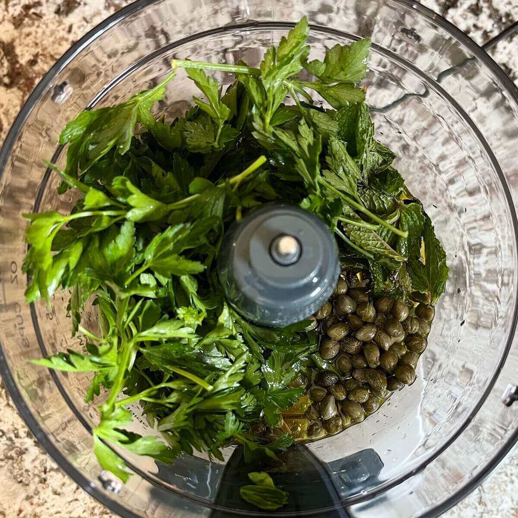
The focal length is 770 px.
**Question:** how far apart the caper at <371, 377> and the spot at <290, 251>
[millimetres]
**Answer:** 106 mm

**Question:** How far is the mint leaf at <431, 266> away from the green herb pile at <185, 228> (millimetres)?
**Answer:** 114 mm

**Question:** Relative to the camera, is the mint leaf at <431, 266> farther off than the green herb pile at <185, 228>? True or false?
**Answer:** true

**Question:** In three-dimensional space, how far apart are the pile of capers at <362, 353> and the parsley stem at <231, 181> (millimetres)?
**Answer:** 113 mm

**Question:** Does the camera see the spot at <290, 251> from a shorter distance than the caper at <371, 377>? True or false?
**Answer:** true

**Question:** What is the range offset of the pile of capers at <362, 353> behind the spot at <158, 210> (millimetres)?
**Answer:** 83 mm

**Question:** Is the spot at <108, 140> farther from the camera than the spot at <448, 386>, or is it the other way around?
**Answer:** the spot at <448, 386>

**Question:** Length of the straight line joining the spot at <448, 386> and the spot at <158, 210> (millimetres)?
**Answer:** 154 mm

